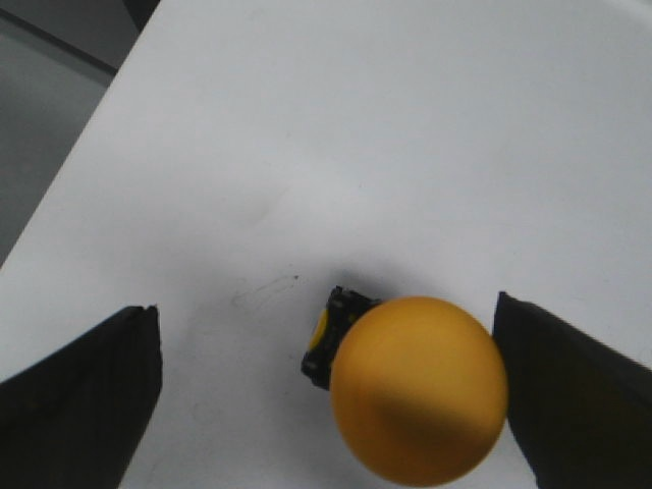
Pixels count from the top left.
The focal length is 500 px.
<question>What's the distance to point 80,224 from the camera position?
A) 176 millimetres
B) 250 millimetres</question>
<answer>A) 176 millimetres</answer>
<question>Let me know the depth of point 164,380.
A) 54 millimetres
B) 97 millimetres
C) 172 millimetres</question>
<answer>C) 172 millimetres</answer>
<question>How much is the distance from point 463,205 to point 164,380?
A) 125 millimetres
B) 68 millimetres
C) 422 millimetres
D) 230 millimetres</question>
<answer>A) 125 millimetres</answer>
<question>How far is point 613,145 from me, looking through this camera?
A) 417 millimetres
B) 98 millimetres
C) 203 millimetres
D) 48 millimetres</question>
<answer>C) 203 millimetres</answer>
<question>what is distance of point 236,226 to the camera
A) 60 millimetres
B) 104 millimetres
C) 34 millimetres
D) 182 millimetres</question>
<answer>D) 182 millimetres</answer>
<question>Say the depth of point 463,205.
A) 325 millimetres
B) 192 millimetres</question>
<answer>B) 192 millimetres</answer>
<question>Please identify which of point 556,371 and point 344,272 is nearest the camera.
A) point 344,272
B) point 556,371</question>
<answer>B) point 556,371</answer>
